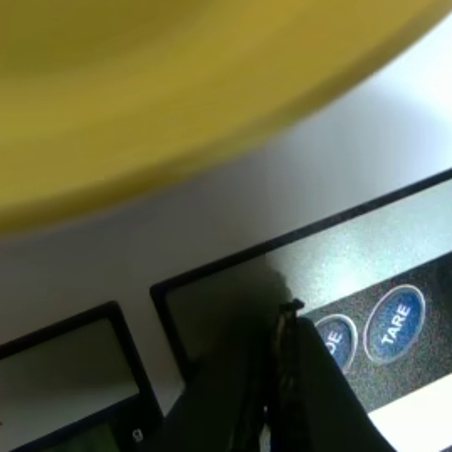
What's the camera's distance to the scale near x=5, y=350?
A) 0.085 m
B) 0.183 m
A) 0.085 m
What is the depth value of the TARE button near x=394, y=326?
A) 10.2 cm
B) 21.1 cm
A) 10.2 cm
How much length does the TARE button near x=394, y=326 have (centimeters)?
1.5 cm
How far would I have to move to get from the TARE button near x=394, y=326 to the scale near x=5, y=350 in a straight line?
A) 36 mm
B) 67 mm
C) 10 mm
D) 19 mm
B) 67 mm
